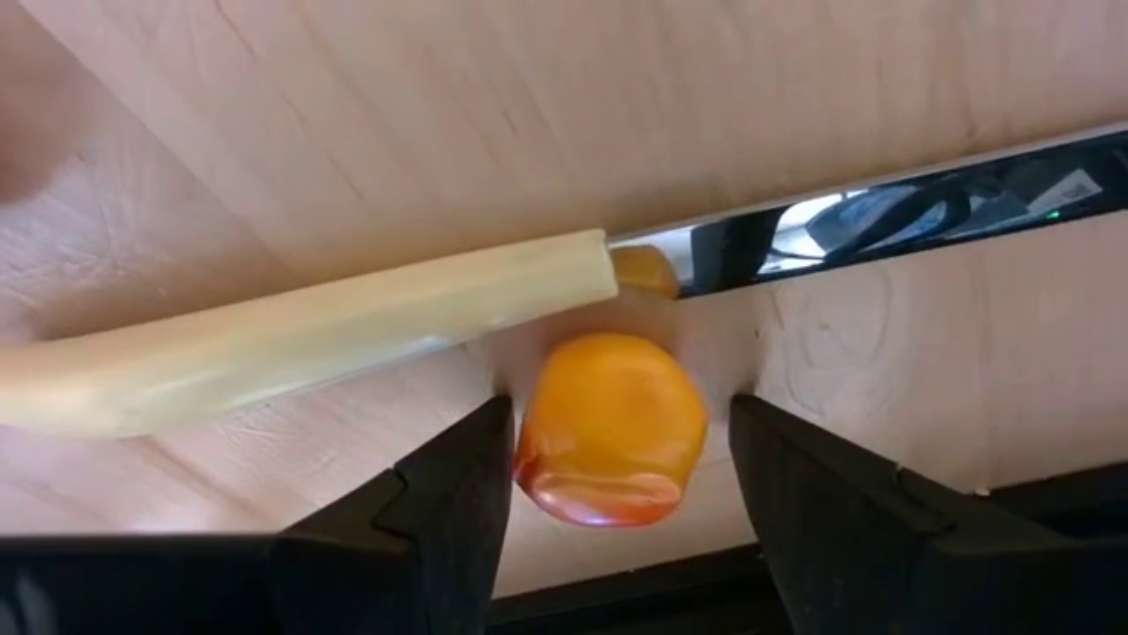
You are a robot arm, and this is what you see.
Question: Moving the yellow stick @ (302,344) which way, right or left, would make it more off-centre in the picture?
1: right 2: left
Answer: 2

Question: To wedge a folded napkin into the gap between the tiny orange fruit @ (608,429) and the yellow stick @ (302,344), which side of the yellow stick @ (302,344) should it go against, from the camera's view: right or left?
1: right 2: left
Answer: 1

